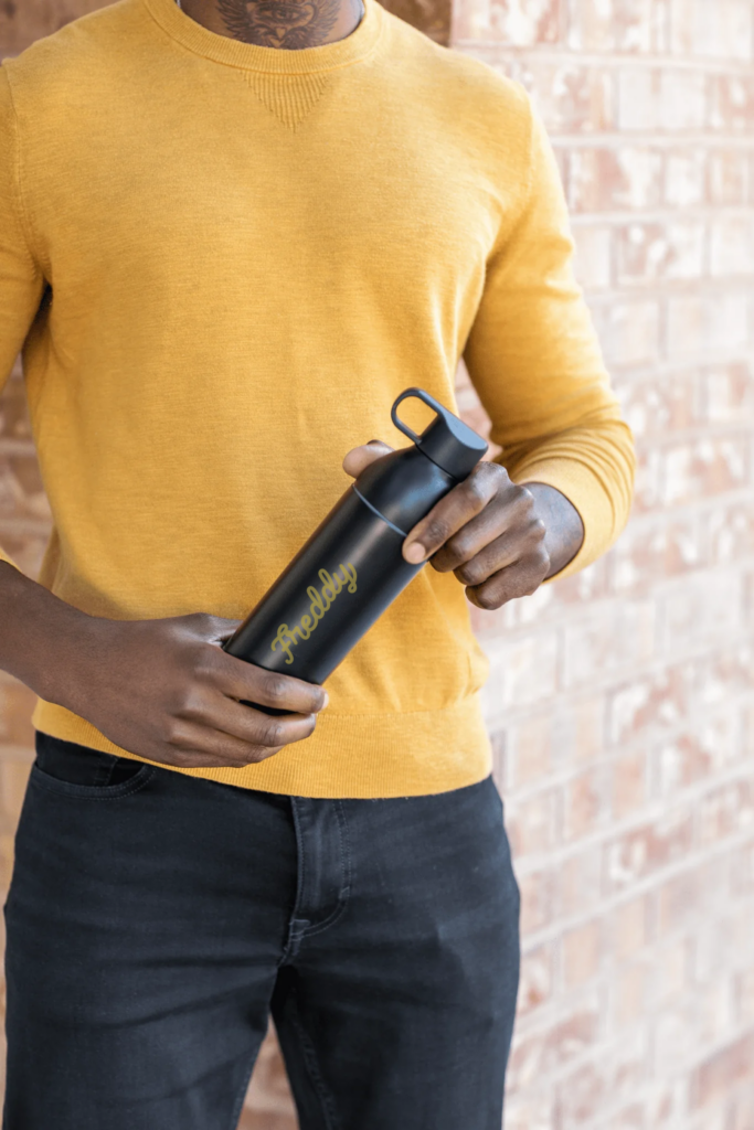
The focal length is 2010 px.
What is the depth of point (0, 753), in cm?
193.4
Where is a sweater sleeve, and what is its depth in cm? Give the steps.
Position in the image: (550, 365)
Opposite edges: (529, 107), (586, 562)
Apparent size = √((586 - 529)² + (562 - 107)²) = 459 px
Real size ≈ 37.6 cm
Distance = focal length · real size / apparent size = 2010 · 37.6 / 459 = 164.7 cm
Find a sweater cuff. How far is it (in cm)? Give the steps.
Position in the image: (582, 501)
Opposite edges: (553, 459), (602, 554)
Apparent size = √((602 - 553)² + (554 - 459)²) = 107 px
Real size ≈ 8.5 cm
Distance = focal length · real size / apparent size = 2010 · 8.5 / 107 = 159.7 cm
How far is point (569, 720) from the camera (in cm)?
210.9
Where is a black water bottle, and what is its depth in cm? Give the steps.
Position in the image: (358, 554)
Opposite edges: (261, 707), (457, 416)
Apparent size = √((457 - 261)² + (707 - 416)²) = 351 px
Real size ≈ 24.1 cm
Distance = focal length · real size / apparent size = 2010 · 24.1 / 351 = 138.0 cm
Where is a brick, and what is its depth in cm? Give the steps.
Position in the image: (615, 179)
Opposite edges: (569, 182), (702, 171)
Apparent size = √((702 - 569)² + (182 - 171)²) = 133 px
Real size ≈ 13.6 cm
Distance = focal length · real size / apparent size = 2010 · 13.6 / 133 = 205.5 cm
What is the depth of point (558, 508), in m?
1.571
